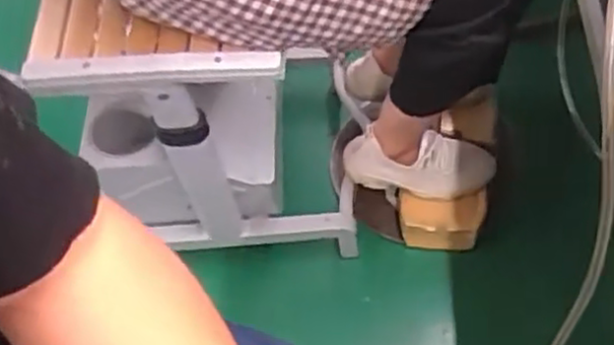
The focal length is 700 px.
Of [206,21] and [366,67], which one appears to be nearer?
[206,21]

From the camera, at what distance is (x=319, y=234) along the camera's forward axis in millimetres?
1099

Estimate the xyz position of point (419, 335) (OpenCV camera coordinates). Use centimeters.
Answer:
(18.4, 26.7, 112.8)

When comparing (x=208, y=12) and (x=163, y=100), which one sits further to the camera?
(x=163, y=100)

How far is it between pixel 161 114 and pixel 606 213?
1.842 feet

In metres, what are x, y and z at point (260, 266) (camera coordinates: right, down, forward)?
(-0.069, 0.150, 1.138)

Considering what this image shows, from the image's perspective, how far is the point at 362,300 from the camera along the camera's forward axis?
1.151m

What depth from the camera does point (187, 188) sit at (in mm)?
1048

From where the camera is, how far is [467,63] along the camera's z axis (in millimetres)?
896

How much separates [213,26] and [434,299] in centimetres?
59.0

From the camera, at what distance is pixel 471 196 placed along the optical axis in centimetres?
115.1

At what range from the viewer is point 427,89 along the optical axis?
937 millimetres

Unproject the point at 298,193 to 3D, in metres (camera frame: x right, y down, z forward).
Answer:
(-0.012, 0.040, 1.307)

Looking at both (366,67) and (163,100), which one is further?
(366,67)

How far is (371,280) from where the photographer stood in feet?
3.819

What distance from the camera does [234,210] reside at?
1.090 metres

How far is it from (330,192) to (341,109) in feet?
0.501

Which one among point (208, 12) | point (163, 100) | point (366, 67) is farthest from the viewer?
point (366, 67)

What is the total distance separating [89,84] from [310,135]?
51.9 cm

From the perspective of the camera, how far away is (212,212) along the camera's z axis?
1.083 m

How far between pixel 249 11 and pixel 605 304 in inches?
34.79

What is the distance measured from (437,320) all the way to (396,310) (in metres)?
0.069

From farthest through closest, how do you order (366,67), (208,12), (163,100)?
(366,67)
(163,100)
(208,12)
